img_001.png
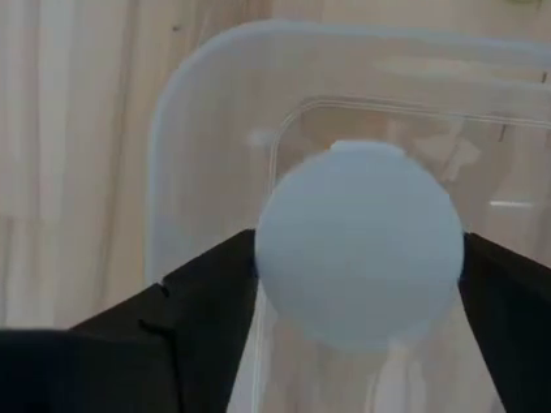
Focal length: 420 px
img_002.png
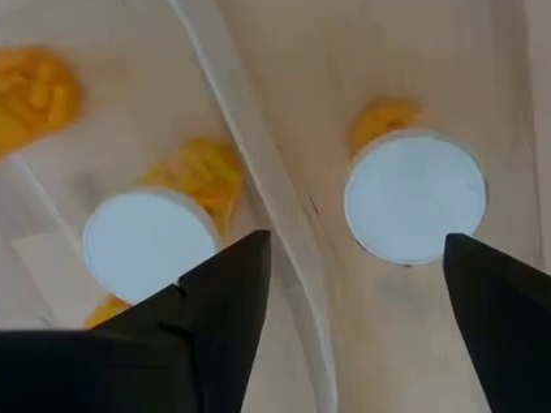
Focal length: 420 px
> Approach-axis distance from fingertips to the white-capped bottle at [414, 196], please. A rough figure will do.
The white-capped bottle at [414, 196] is 3cm ahead.
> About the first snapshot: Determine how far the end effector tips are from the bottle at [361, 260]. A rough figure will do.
About 2cm from the bottle at [361, 260].
